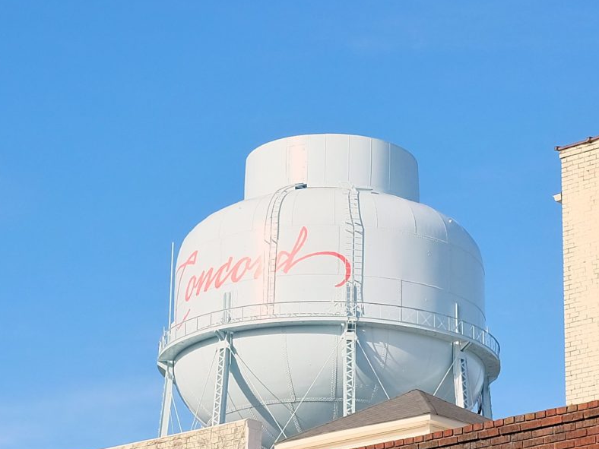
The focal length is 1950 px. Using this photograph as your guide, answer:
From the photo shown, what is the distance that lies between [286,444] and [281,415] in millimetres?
9855

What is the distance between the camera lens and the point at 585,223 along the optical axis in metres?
26.9

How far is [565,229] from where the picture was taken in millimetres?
27132

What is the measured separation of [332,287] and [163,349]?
5.40m

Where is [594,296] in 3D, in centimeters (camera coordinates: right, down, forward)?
(391, 96, 2643)

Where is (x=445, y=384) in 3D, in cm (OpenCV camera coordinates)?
(345, 381, 4703)

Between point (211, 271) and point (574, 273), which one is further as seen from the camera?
point (211, 271)

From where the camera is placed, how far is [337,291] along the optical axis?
45449 millimetres

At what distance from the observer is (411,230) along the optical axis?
153 feet

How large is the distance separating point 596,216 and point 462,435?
915cm

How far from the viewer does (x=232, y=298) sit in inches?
1823

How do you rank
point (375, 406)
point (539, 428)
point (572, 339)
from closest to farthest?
point (539, 428), point (572, 339), point (375, 406)

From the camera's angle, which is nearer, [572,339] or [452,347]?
[572,339]

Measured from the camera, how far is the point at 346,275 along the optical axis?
4559 centimetres

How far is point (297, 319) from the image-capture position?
45216 millimetres

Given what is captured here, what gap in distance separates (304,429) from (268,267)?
3.89 metres

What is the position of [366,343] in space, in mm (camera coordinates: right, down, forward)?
(1544, 2760, 45400)

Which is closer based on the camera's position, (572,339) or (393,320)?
(572,339)

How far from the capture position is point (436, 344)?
4656 centimetres

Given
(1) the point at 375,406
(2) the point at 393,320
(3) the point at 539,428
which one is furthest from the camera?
(2) the point at 393,320

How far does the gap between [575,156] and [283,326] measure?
19.1 m

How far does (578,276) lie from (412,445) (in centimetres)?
875

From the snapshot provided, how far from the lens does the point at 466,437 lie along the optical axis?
1816 cm
